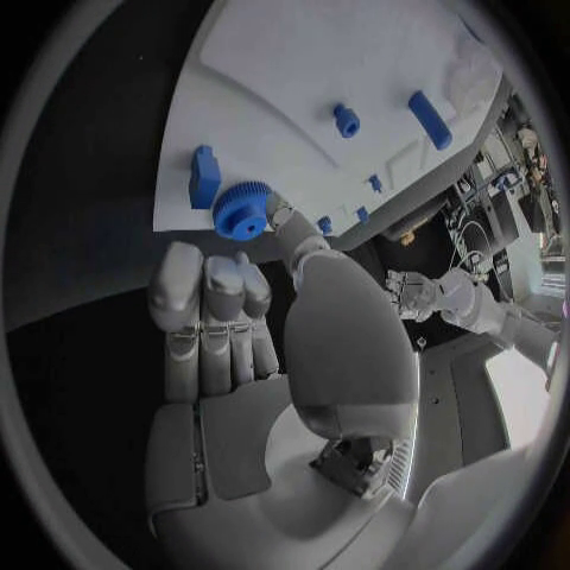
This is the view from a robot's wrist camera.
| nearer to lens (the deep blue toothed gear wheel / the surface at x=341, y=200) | the deep blue toothed gear wheel |
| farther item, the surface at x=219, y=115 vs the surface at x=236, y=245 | the surface at x=236, y=245 |
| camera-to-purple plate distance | can't see any purple plate |
